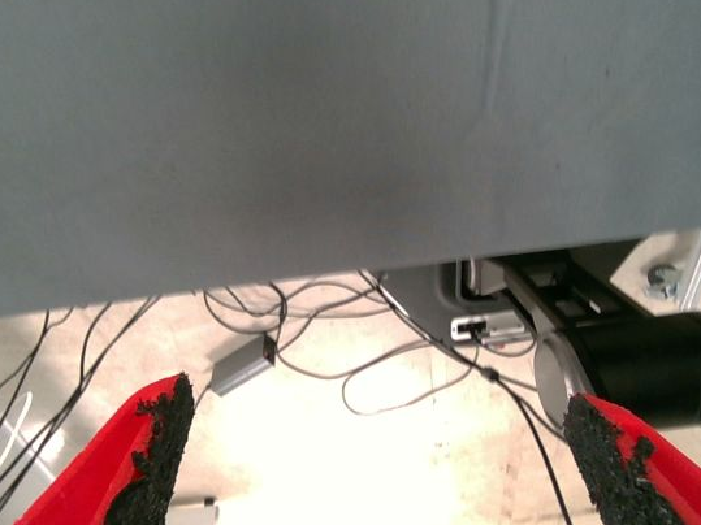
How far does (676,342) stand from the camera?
521 mm

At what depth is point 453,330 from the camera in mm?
1036

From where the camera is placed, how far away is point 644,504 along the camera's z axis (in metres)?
0.073

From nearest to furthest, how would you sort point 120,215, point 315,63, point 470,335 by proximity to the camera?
point 315,63, point 120,215, point 470,335

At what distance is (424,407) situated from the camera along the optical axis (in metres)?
1.675

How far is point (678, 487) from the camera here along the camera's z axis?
6.8 cm

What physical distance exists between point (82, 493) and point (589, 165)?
0.715ft

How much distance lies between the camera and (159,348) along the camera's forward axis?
56.71 inches

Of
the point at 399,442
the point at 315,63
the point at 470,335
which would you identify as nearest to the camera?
the point at 315,63

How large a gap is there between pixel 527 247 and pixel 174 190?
6.30 inches

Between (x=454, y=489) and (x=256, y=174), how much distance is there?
6.768 ft

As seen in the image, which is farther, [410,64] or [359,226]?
[359,226]

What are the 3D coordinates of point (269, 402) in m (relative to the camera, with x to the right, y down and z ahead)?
(-0.260, 0.450, 1.606)

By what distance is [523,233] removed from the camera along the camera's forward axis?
0.770 ft

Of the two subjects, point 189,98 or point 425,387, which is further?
point 425,387

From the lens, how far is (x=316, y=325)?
1431 millimetres

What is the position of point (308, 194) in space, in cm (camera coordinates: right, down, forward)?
(-1.8, -2.8, 21.3)

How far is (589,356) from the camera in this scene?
51.5cm

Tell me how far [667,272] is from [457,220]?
4.571ft

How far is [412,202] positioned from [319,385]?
142.4 centimetres

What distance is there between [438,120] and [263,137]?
6.9 centimetres

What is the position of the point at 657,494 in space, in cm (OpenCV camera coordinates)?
(4.3, 3.3, 7.0)

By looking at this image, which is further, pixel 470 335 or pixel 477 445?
pixel 477 445
